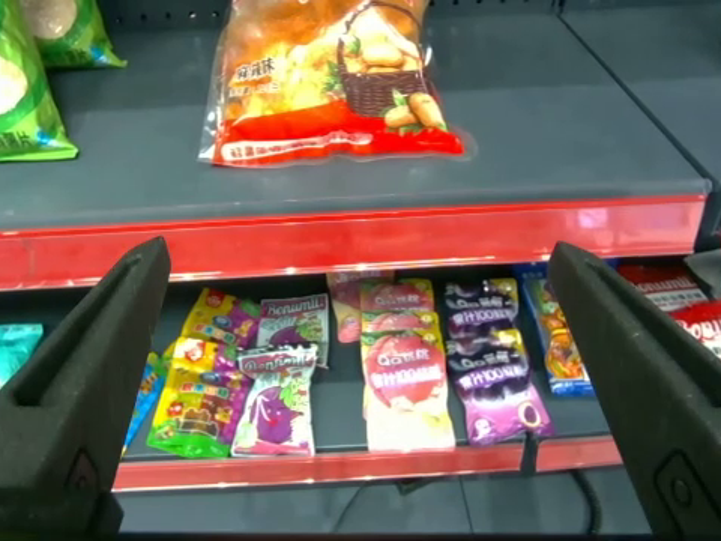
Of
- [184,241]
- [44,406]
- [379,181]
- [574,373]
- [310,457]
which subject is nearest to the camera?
[44,406]

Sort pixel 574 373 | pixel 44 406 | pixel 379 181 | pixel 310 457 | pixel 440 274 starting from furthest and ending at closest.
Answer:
pixel 440 274, pixel 574 373, pixel 310 457, pixel 379 181, pixel 44 406

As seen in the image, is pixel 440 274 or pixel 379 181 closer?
pixel 379 181

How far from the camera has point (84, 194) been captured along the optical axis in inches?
12.72

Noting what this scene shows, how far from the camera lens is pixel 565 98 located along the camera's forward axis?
1.393 ft

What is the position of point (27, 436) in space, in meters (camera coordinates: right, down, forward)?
(-0.048, 0.024, 0.068)

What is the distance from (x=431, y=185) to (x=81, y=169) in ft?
0.821

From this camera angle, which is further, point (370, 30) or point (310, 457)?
point (310, 457)

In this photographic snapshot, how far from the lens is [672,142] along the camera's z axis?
1.280 ft

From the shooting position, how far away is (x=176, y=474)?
61.7cm

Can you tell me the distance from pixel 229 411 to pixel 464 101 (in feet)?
1.572

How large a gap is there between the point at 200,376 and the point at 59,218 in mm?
414

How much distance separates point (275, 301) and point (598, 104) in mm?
524

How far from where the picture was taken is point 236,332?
729mm

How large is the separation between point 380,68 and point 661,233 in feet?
0.728

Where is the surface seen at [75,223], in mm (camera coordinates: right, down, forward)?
(-184, -30, 306)

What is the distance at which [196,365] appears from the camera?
0.686 m

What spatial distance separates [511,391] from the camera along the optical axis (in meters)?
0.681

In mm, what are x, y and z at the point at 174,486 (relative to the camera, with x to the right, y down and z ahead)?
(-244, 283, 625)

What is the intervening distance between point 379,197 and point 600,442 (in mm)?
528

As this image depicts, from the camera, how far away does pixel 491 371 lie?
0.700m

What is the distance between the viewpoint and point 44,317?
744mm

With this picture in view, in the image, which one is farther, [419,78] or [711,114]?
[711,114]
